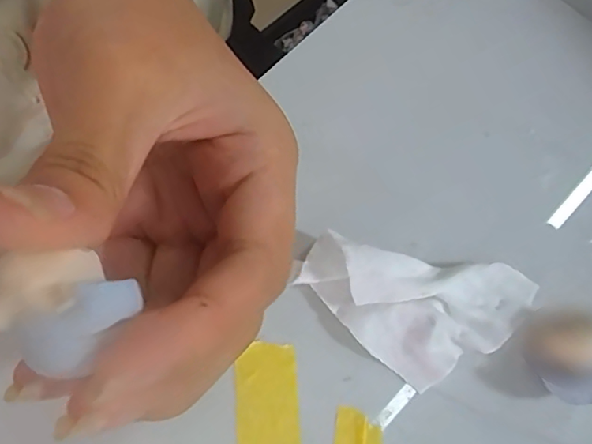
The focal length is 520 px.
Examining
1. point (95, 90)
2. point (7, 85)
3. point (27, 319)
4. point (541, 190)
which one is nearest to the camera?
point (27, 319)

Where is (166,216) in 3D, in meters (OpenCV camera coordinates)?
(-0.035, -0.002, 0.140)

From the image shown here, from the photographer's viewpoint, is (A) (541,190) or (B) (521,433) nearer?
(B) (521,433)

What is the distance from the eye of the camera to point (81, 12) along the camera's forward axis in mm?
121

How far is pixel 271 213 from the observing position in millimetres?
118

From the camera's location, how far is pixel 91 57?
0.12 metres

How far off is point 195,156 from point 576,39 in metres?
0.16

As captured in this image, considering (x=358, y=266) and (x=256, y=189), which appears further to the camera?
(x=358, y=266)

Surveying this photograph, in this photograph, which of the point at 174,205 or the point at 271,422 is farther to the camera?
the point at 271,422

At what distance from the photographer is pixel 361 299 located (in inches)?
6.43

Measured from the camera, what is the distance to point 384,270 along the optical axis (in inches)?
6.31

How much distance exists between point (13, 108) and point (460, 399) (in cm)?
22.9

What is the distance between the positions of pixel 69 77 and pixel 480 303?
13.6 cm

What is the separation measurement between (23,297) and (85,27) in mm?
64

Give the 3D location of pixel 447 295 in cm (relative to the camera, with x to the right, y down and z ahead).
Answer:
(4.8, 2.3, 16.6)

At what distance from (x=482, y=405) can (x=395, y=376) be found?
0.098 ft

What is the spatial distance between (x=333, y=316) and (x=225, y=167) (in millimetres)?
70

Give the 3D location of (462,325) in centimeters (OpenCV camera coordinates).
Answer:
(5.3, 3.3, 16.6)

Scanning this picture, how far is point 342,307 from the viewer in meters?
0.17

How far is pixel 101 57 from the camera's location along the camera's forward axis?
114 millimetres

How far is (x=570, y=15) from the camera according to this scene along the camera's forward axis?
0.21m

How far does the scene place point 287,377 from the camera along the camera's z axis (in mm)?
167

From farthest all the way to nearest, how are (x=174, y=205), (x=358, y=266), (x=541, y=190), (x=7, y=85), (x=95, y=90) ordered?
1. (x=7, y=85)
2. (x=541, y=190)
3. (x=358, y=266)
4. (x=174, y=205)
5. (x=95, y=90)
